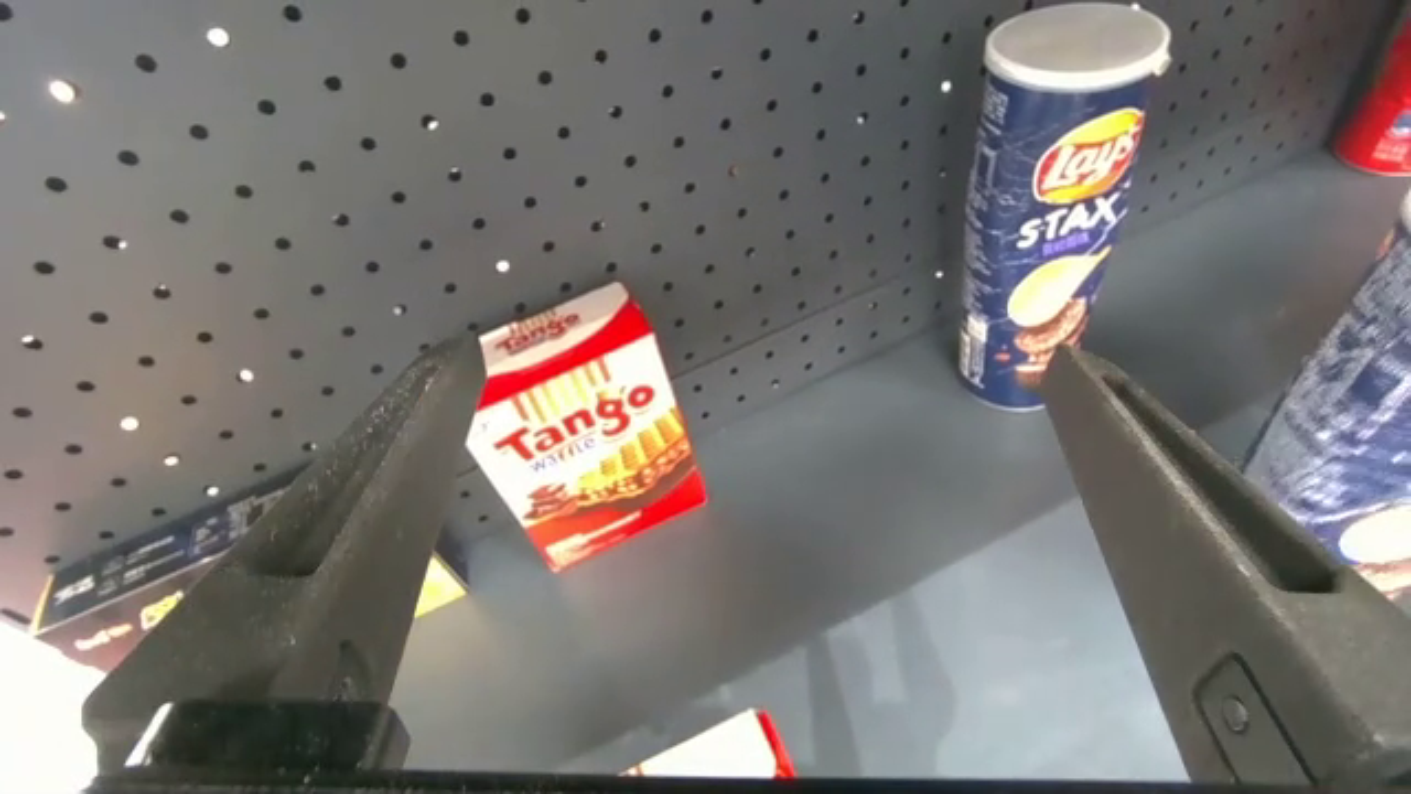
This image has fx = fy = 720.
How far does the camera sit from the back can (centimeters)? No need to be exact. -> 35
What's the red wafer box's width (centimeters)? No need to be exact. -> 10
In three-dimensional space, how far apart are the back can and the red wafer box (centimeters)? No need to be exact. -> 25
